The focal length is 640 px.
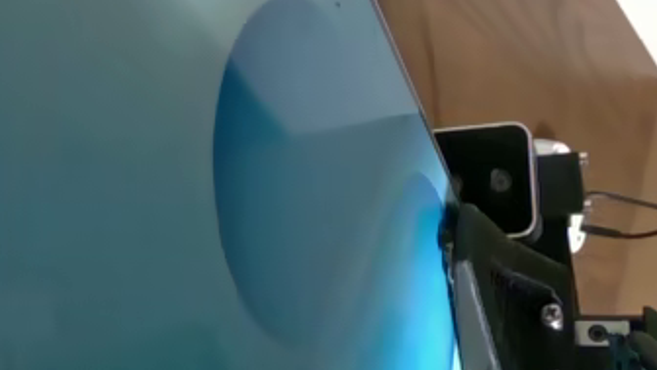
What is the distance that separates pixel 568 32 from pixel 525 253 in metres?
0.543

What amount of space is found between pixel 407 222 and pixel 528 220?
0.118 m

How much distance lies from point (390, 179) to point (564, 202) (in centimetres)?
13.6

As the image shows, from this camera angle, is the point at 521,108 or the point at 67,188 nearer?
the point at 67,188

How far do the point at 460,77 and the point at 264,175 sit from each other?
0.439 metres

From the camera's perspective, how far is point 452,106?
0.485 meters

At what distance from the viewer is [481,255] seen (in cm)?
13.2

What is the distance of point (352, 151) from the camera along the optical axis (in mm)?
91

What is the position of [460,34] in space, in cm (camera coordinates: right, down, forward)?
(10.2, -11.6, 47.6)

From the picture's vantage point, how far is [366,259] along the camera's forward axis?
9.6 cm

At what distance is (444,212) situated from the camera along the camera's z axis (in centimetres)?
13.3

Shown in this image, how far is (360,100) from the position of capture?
93mm

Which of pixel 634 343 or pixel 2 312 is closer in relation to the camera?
pixel 2 312

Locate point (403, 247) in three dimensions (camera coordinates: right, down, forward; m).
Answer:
(0.013, 0.011, 0.110)

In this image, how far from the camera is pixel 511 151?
220 mm

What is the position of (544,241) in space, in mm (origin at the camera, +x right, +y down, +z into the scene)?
(77, 21, 220)

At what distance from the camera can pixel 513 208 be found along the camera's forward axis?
0.715 feet

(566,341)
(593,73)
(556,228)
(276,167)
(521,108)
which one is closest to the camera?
(276,167)

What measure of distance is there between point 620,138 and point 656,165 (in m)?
0.154

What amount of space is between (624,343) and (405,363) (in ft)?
0.125

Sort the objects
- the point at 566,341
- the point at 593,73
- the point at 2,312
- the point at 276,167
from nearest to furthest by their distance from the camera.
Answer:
the point at 2,312
the point at 276,167
the point at 566,341
the point at 593,73

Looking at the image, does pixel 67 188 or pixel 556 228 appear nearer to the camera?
pixel 67 188

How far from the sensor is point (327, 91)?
0.275ft
